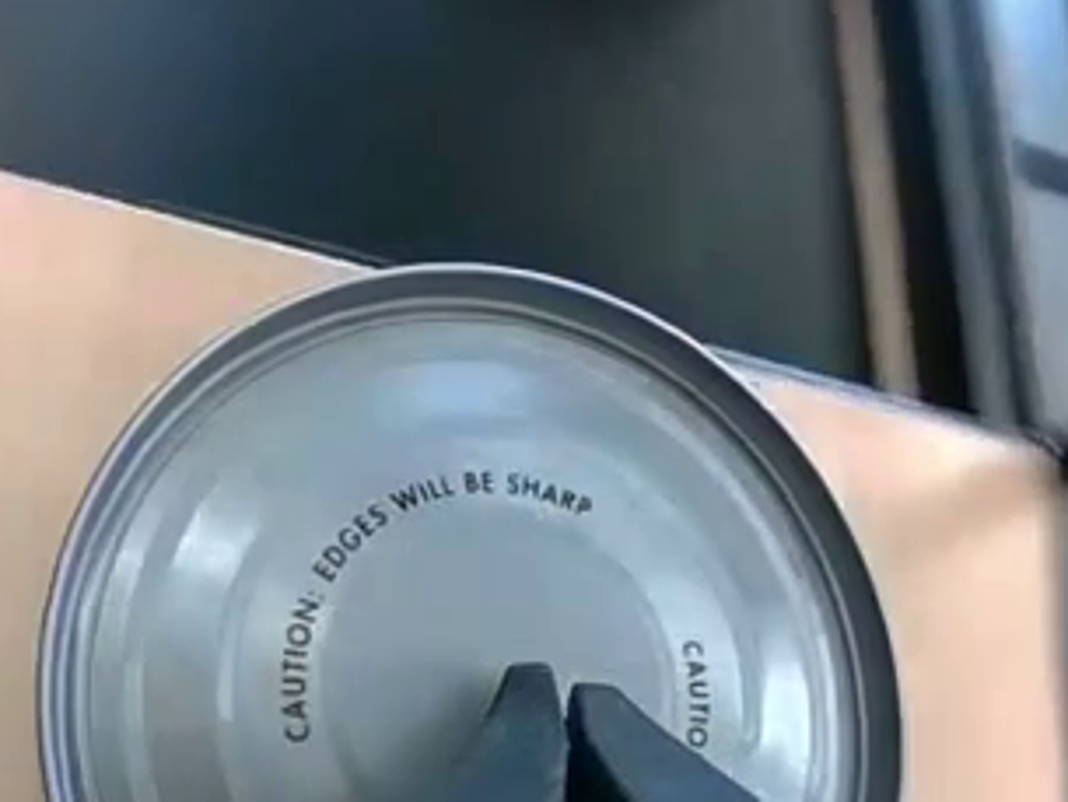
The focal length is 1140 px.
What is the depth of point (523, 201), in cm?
18.5
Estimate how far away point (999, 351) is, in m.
0.21
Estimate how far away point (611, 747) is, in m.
0.09
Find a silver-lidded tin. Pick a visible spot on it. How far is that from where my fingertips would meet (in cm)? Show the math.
Where the fingertips would meet: at (584, 752), depth ≈ 10.9 cm
Silver-lidded tin: at (453, 481), depth ≈ 11.3 cm
Ahead = object depth - fingertip depth = 11.3 - 10.9 = 0.4 cm
Right of the fingertips ≈ -1.3 cm
Down from the fingertips ≈ -2.6 cm
Distance = sqrt(ahead^2 + right^2 + down^2) = sqrt(0.4^2 + (-1.3)^2 + (-2.6)^2) = 2.9 cm
